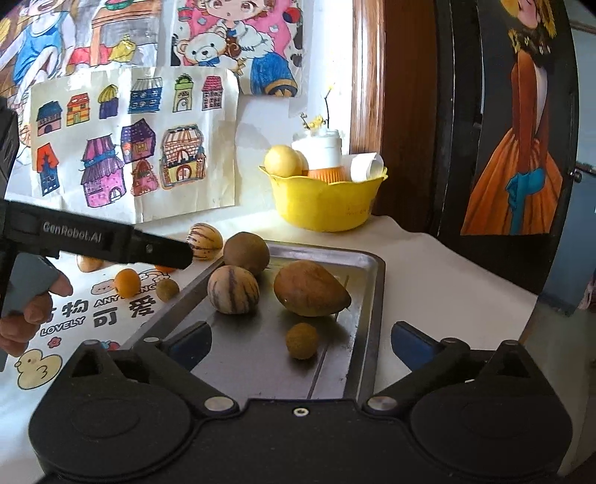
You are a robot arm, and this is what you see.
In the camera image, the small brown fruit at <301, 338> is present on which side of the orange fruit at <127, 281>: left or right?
right

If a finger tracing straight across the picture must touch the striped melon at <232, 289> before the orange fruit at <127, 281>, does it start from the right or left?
right

